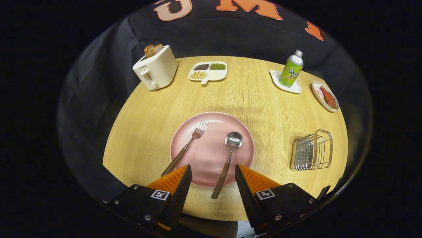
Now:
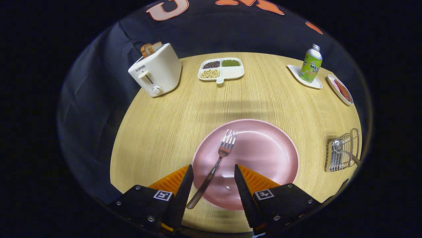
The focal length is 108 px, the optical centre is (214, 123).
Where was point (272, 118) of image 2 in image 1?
[240, 114]
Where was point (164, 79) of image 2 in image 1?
[160, 77]
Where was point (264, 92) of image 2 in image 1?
[238, 93]
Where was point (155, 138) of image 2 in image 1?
[148, 123]
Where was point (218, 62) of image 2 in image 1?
[207, 65]
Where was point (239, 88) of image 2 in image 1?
[219, 88]
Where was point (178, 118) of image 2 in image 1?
[167, 109]
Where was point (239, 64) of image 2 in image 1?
[224, 68]
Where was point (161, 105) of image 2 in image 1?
[156, 97]
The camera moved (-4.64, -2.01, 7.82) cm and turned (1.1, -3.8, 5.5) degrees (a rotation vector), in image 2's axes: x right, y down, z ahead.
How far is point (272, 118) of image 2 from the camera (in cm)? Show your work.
In image 1: (240, 114)
Lens distortion: too large to triangulate
Estimated depth ≈ 23.1 cm
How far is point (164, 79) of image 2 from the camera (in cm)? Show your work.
In image 1: (160, 77)
Lens distortion: too large to triangulate
Estimated depth ≈ 28.6 cm
